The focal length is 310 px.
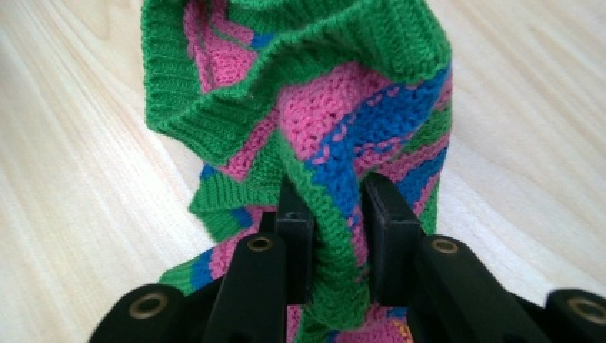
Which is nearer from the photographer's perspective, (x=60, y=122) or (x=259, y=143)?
(x=259, y=143)

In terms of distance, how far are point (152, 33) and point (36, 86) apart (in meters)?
0.127

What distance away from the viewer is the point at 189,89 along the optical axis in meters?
0.109

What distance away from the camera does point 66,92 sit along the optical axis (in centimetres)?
17.9

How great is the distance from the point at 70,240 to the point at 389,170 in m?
0.169

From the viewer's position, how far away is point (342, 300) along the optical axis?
0.082m

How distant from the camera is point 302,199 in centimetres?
8.1

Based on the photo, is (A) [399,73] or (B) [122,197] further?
(B) [122,197]

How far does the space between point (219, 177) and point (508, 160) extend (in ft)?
0.453

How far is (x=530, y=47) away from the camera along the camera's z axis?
160 mm

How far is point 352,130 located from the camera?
77 mm

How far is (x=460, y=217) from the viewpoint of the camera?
149 mm

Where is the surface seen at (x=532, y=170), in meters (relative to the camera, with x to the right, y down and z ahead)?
(0.112, 0.000, 0.150)

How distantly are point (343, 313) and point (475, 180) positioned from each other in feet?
0.345

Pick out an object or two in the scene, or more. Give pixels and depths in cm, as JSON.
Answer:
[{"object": "cloth", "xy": [322, 129], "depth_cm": 7.5}]

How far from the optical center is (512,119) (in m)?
0.155

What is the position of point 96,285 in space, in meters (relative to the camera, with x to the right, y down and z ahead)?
(-0.106, 0.059, 0.159)

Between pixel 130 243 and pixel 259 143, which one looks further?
pixel 130 243
